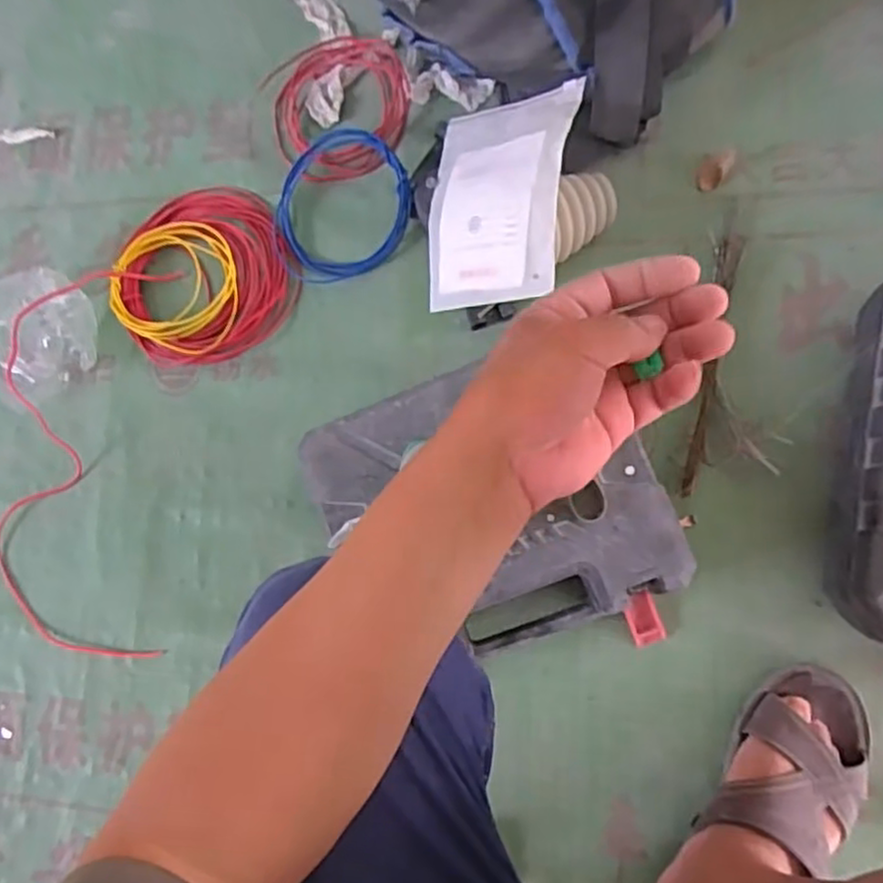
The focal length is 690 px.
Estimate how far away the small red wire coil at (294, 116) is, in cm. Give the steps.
Edges: (340, 37), (339, 181)
Real span ≈ 15.6 cm
Apparent span = √((340 − 339)² + (181 − 37)²) = 144 px
Depth = focal length × real span / apparent span = 690 × 15.6 / 144 = 74.8 cm
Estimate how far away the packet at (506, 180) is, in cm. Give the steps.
Edges: (584, 79), (432, 311)
Real span ≈ 26.7 cm
Apparent span = √((584 − 432)² + (311 − 79)²) = 277 px
Depth = focal length × real span / apparent span = 690 × 26.7 / 277 = 66.5 cm
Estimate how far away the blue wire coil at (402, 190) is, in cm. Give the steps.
Edges: (339, 125), (339, 281)
Real span ≈ 16.3 cm
Apparent span = 281 − 125 = 156 px
Depth = focal length × real span / apparent span = 690 × 16.3 / 156 = 72.1 cm
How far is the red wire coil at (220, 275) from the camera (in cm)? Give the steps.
Edges: (109, 285), (301, 285)
Real span ≈ 21.1 cm
Apparent span = 301 − 109 = 192 px
Depth = focal length × real span / apparent span = 690 × 21.1 / 192 = 75.8 cm
